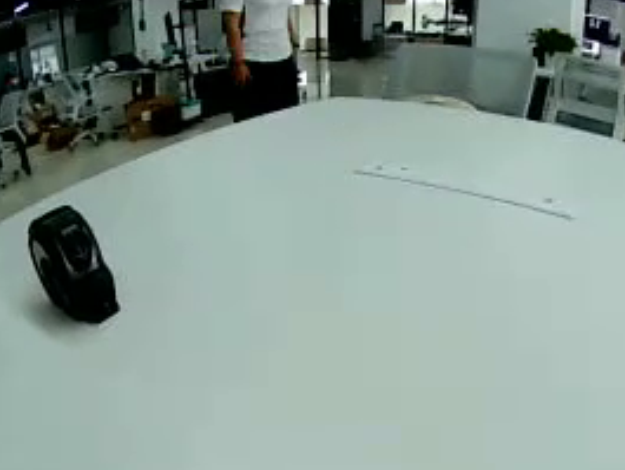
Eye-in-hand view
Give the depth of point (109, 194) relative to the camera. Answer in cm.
About 70.8 centimetres
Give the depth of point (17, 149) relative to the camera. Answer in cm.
About 427.2 centimetres
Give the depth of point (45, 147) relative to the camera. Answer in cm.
About 485.4 centimetres
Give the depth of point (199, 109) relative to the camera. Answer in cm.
About 501.8 centimetres
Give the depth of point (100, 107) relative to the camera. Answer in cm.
About 488.6 centimetres
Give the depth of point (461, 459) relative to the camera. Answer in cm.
About 23.2 centimetres
